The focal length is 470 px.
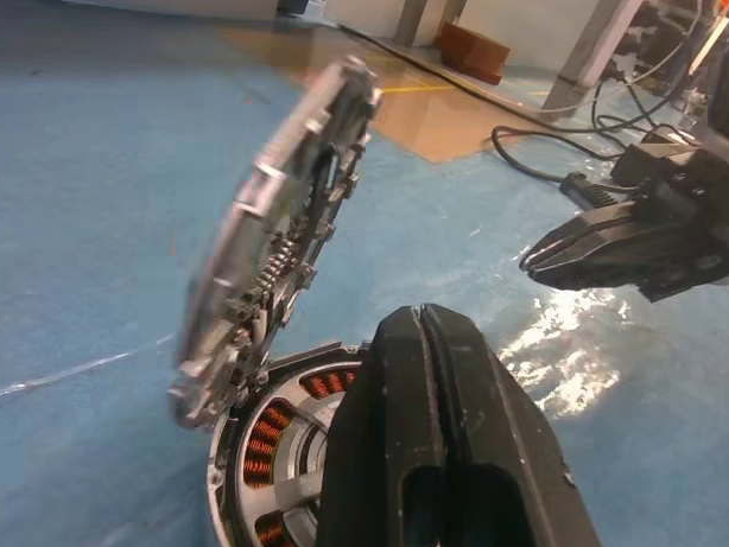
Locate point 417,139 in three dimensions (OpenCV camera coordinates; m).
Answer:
(0.055, -0.137, 0.479)

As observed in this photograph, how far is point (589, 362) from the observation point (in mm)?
262

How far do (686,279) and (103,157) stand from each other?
1.025 feet

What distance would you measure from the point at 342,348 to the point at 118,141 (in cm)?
22.4

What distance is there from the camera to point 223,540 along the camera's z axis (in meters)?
0.11

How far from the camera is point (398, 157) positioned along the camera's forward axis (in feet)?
1.39

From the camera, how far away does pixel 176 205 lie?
25.8cm

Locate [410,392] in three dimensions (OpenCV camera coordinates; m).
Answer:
(0.007, 0.017, 0.067)

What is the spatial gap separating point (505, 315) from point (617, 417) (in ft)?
0.25

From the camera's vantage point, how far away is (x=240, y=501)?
11.0 cm

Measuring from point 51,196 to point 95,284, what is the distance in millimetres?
72

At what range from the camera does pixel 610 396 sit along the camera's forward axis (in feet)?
0.80

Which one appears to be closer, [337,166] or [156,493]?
[337,166]

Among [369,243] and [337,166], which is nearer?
[337,166]

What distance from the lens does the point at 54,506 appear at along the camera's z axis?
0.13 m

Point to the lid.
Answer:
(283, 216)

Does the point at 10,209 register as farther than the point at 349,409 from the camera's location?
Yes

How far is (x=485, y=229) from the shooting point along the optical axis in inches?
14.07
